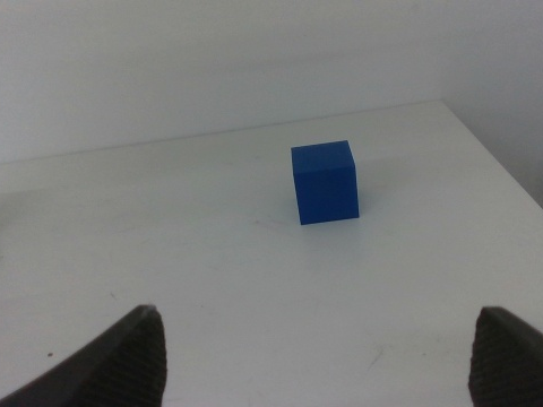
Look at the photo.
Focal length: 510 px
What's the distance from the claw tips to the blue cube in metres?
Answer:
About 0.300 m straight-line.
